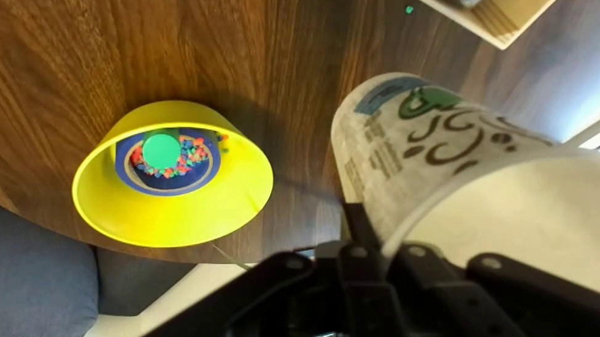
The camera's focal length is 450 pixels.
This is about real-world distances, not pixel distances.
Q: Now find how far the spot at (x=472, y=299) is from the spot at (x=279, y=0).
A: 31.5 centimeters
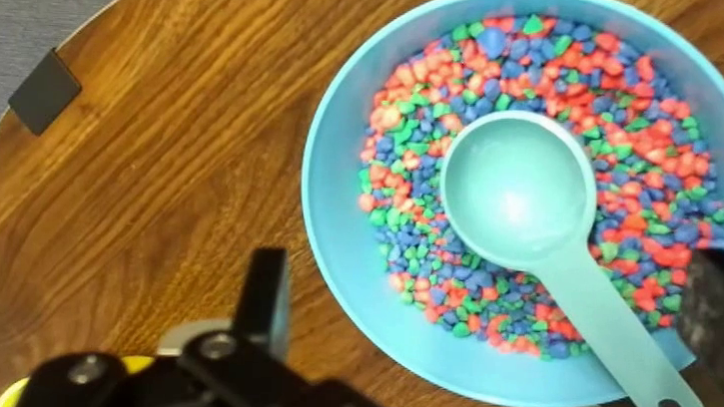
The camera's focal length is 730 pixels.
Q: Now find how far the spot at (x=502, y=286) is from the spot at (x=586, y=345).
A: 4.3 centimeters
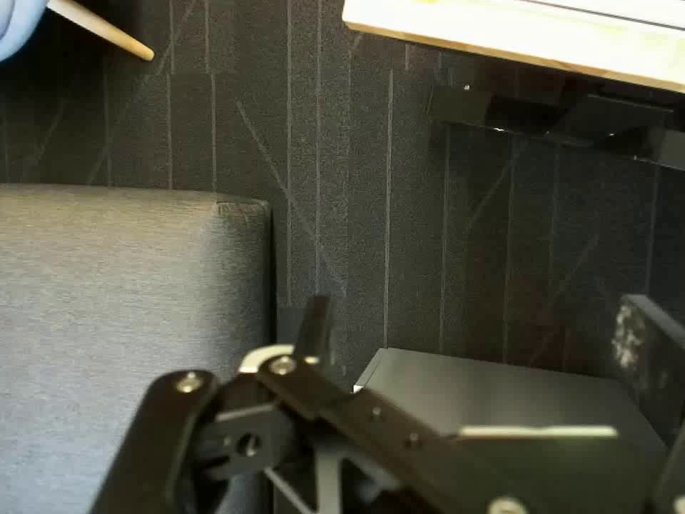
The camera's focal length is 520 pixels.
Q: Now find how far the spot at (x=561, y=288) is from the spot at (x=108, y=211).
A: 104.2 centimeters
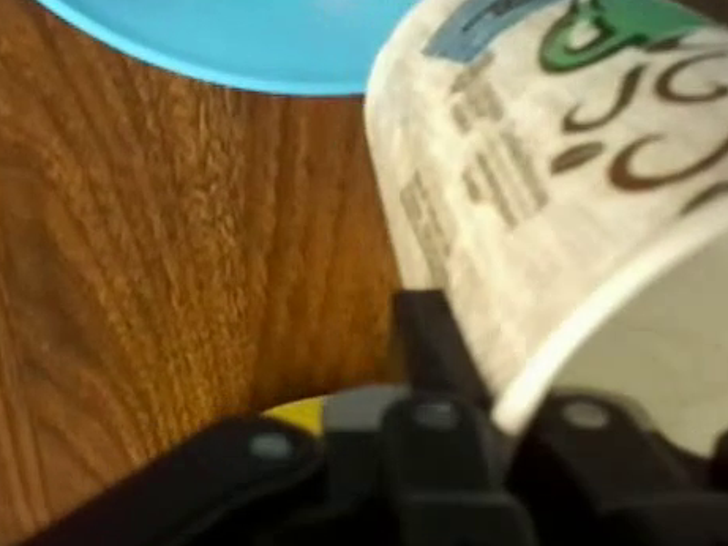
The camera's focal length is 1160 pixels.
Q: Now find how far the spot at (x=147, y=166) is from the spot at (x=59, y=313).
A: 6.6 centimeters
